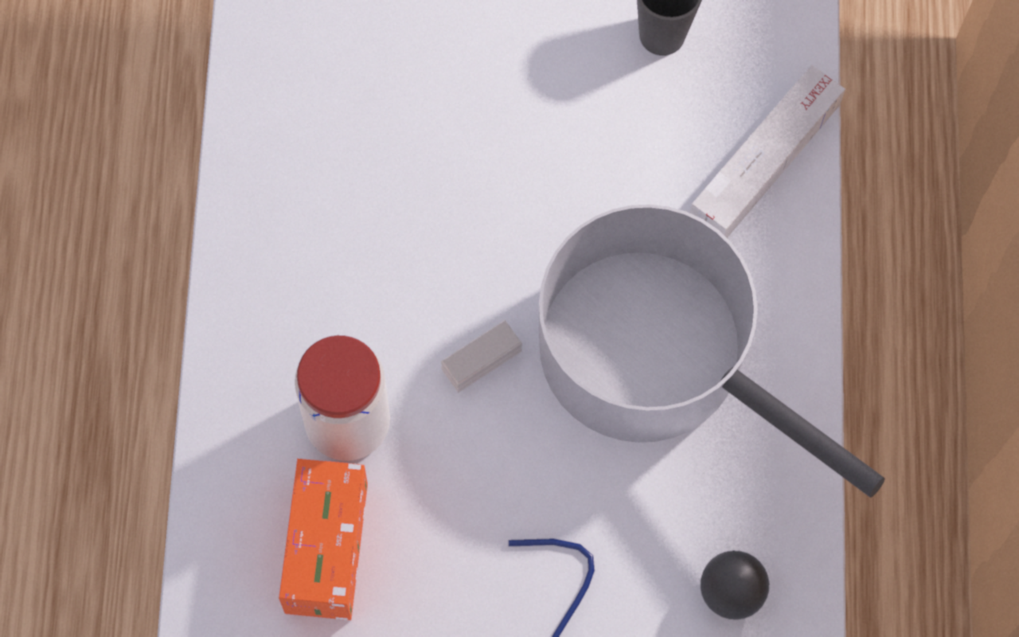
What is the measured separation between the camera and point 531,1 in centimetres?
234.0

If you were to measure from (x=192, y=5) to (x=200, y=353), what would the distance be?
3.516 ft

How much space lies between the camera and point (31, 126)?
3.108m

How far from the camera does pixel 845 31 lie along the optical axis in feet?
10.395

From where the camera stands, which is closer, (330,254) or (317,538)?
(317,538)

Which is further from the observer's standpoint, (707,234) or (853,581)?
(853,581)

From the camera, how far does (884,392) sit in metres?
2.999

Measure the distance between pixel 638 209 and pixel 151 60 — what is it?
46.97 inches

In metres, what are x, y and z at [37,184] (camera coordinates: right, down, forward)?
(-0.629, -0.179, 3.080)

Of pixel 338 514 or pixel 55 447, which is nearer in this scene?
pixel 338 514

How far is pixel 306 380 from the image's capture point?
2.051m

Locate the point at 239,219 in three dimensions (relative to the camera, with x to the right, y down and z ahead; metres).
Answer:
(-0.264, -0.097, 2.258)

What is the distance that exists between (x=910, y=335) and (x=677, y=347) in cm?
88.7

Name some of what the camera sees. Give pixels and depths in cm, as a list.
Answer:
- block [482,356]: 218.5 cm
- ball [735,584]: 208.1 cm

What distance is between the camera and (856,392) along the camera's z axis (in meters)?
2.998

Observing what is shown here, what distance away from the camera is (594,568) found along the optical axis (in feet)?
7.030

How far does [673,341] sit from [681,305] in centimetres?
3.8

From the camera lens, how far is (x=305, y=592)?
6.783ft
